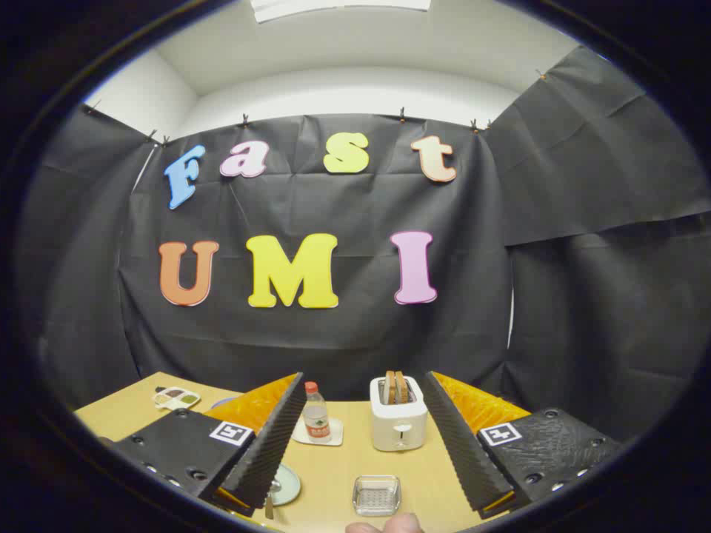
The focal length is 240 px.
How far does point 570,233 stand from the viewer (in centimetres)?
50.0

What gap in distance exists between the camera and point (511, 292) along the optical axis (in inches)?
32.36

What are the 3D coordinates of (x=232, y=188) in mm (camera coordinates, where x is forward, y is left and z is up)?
(889, 543, 391)

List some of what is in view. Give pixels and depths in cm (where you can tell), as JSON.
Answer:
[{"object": "small bottle", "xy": [315, 414], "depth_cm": 41.7}, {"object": "white toaster", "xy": [398, 420], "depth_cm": 37.1}, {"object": "wooden table", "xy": [340, 466]}, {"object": "small square see-through holder", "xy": [376, 494]}, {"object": "metal utensil handle", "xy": [269, 505]}]

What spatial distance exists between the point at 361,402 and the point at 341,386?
0.499 feet

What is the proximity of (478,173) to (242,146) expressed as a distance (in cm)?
110.3

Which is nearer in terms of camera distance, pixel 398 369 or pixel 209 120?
pixel 398 369

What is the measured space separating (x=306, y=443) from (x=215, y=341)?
0.60 m

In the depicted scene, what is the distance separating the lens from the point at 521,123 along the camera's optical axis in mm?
602

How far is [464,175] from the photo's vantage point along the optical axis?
89.2 centimetres

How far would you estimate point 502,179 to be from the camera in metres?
0.84

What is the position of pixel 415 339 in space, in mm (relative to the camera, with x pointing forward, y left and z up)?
(848, -224, -318)

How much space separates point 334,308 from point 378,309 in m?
0.16

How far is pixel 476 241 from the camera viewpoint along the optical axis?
34.22 inches

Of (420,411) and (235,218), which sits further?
(235,218)

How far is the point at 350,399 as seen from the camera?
0.80 meters

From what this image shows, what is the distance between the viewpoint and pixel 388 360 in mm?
831

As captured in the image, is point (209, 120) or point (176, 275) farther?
point (209, 120)
